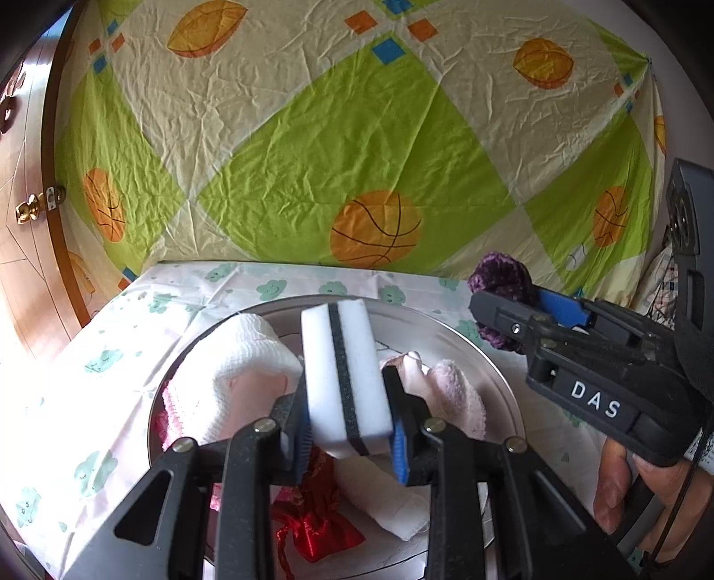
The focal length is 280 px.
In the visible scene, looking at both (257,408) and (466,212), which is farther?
(466,212)

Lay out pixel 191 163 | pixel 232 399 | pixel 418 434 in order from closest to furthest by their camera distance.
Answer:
pixel 418 434
pixel 232 399
pixel 191 163

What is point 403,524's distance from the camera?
4.90 inches

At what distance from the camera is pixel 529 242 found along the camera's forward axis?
0.445 metres

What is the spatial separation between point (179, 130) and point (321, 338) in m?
0.446

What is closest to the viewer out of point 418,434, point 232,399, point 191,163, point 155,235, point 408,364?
point 418,434

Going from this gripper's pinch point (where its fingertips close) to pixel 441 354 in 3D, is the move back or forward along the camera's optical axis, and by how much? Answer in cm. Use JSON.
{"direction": "forward", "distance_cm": 13.1}

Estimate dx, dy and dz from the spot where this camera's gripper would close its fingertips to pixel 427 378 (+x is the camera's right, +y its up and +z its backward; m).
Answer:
(0.059, -0.020, -0.063)

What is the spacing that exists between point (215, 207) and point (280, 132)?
163 millimetres

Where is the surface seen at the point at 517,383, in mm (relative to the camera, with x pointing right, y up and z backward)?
(202, -93, -273)

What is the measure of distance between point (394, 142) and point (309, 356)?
0.358m

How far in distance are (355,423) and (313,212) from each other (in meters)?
0.376

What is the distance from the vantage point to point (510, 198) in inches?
15.06

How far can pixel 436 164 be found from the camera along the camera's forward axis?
1.166ft

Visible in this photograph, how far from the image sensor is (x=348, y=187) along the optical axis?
0.380 m

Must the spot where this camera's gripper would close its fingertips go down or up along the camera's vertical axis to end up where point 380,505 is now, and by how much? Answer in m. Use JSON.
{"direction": "down", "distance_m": 0.090}

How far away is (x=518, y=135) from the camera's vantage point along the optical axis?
0.315m

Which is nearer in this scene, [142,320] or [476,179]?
[142,320]

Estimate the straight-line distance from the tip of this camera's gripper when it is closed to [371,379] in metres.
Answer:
0.042

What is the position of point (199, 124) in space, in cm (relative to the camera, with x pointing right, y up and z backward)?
(-23.5, 28.3, -31.0)

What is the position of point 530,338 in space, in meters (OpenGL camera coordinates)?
(0.080, -0.015, -0.101)

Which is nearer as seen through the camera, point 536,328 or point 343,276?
point 536,328

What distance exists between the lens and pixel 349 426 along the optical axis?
0.081 m

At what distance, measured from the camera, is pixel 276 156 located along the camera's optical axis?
0.352 metres

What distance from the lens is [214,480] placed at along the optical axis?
61mm

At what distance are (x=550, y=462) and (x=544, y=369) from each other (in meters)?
0.206

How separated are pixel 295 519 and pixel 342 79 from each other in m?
0.471
